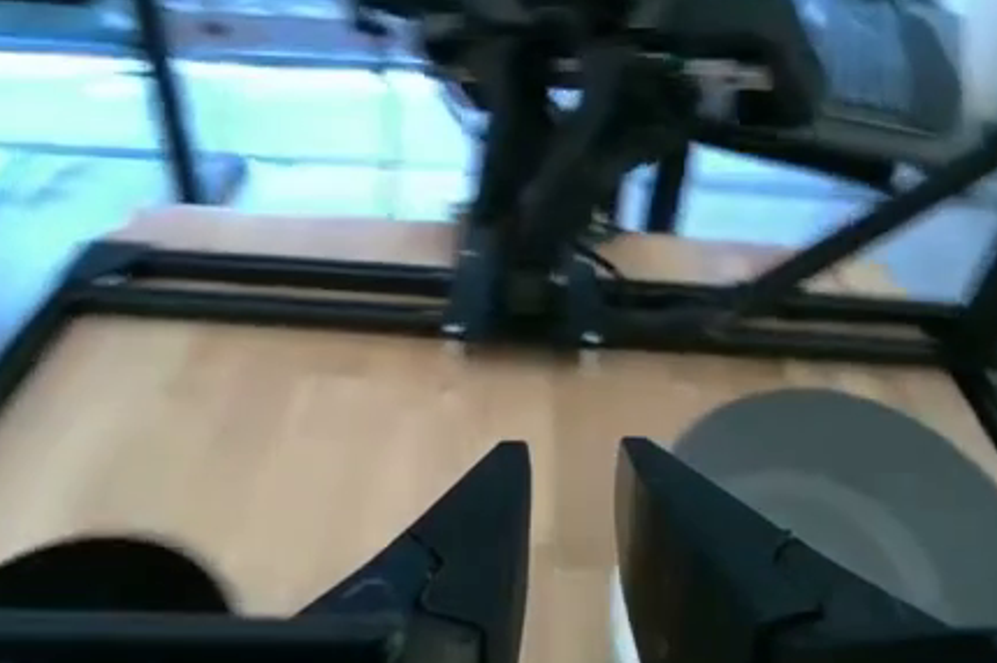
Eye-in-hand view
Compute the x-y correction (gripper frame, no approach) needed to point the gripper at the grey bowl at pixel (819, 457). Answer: Right 13.9 cm; down 11.8 cm
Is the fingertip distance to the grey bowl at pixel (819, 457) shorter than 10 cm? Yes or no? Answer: No
